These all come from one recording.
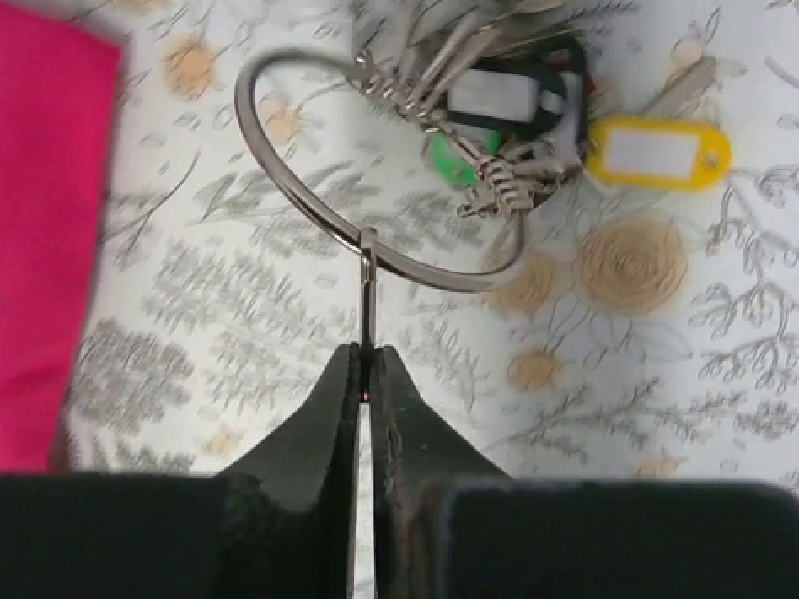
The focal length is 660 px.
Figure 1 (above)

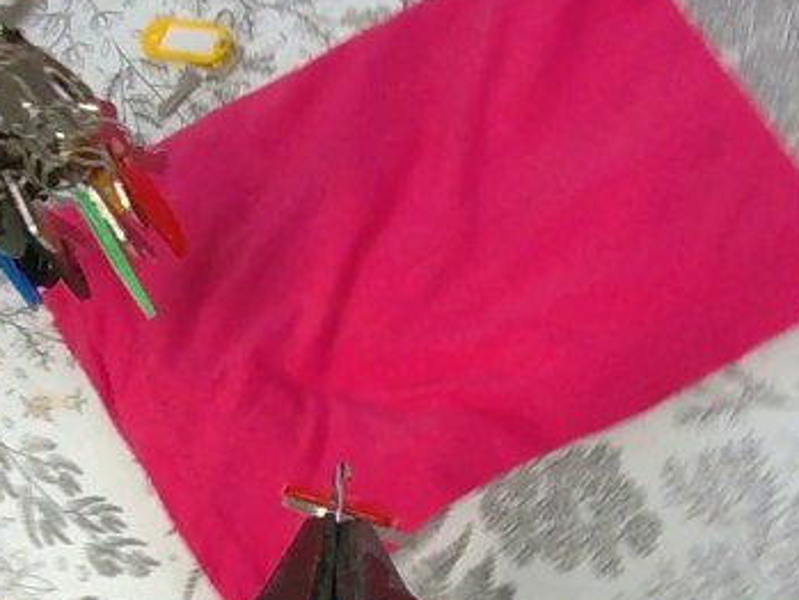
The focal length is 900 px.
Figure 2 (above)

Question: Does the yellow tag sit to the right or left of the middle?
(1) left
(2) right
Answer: (1) left

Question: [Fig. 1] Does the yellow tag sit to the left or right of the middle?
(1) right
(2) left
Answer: (1) right

